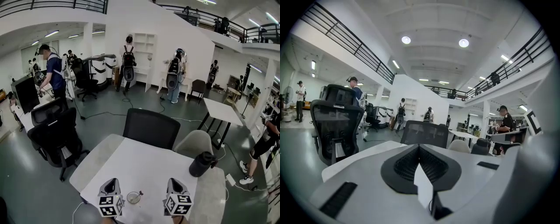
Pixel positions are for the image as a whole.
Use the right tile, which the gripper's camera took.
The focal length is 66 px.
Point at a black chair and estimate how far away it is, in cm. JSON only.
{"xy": [424, 133], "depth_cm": 65.7}
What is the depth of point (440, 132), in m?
0.650
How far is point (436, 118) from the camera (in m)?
3.554
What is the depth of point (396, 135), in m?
2.649
